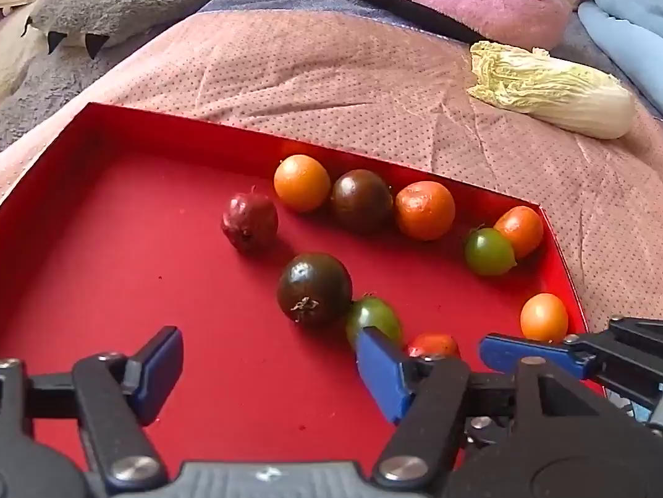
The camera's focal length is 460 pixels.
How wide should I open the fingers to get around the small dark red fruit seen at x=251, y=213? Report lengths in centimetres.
3.1 cm
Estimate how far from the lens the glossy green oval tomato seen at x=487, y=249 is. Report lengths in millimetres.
264 mm
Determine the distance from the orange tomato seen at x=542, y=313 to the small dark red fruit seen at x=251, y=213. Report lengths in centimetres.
17.8 cm
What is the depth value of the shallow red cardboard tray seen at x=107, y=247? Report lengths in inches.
9.7 in
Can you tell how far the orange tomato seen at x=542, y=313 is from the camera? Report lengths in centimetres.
23.0 cm
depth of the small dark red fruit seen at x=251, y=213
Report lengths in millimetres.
245 mm
